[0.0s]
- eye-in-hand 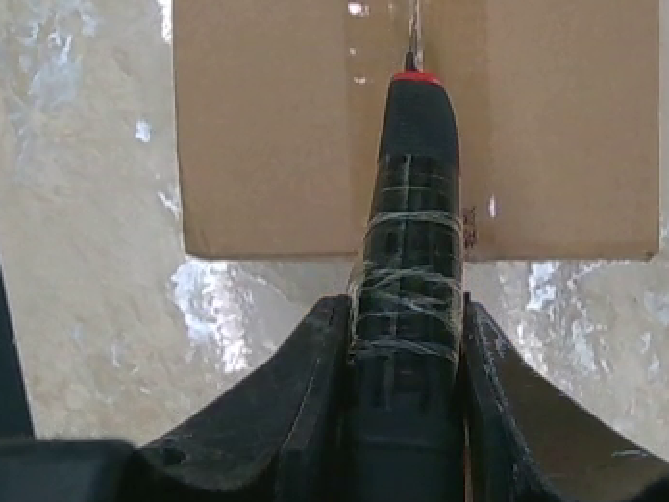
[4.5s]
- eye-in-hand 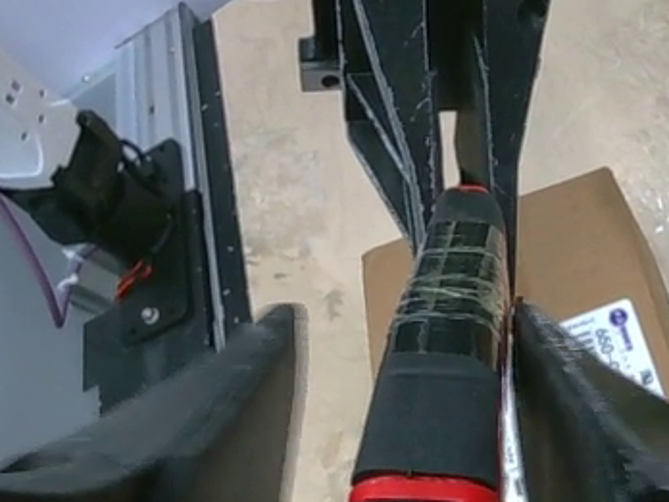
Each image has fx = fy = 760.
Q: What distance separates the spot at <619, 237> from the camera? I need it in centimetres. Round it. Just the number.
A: 35
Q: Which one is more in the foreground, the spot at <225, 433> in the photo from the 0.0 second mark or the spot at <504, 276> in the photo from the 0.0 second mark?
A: spot at <225, 433> in the photo from the 0.0 second mark
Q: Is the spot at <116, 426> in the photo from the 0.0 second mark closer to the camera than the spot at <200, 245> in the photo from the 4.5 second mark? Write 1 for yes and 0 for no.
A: 1
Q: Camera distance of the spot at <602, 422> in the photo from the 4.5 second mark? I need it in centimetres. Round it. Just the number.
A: 9
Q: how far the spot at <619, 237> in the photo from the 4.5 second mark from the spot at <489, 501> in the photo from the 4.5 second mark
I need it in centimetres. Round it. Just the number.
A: 30
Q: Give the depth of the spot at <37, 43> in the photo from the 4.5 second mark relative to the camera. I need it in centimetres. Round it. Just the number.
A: 85
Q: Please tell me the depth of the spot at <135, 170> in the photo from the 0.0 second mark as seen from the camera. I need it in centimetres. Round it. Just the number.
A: 33
